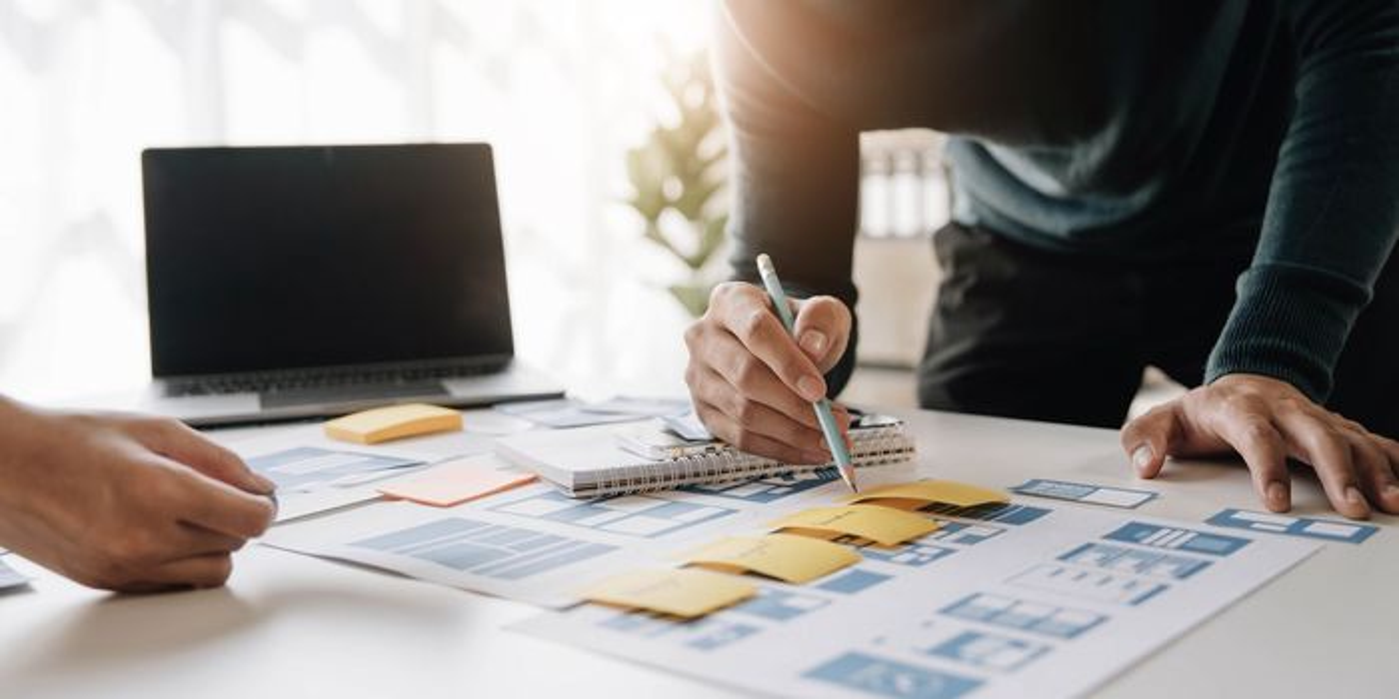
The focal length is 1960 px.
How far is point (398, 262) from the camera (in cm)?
162.0
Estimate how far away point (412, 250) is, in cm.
162.5
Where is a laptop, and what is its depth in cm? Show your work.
Pixel: (326, 280)
Edges: (146, 276), (506, 292)
Size in pixels = sqrt((506 - 146)**2 + (292 - 276)**2) = 360 px
Actual size ~ 29.3 cm
Depth = focal length * actual size / size in pixels = 1960 * 29.3 / 360 = 159.5 cm
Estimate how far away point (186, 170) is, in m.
1.577
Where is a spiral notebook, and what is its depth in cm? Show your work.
Pixel: (704, 464)
Edges: (508, 460), (912, 448)
Size in pixels = sqrt((912 - 508)**2 + (460 - 448)**2) = 404 px
Actual size ~ 23.6 cm
Depth = focal length * actual size / size in pixels = 1960 * 23.6 / 404 = 114.5 cm
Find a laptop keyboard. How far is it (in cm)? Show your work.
Pixel: (326, 382)
Edges: (170, 390), (498, 370)
Size in pixels = sqrt((498 - 170)**2 + (390 - 370)**2) = 329 px
Actual size ~ 26.0 cm
Depth = focal length * actual size / size in pixels = 1960 * 26.0 / 329 = 154.9 cm
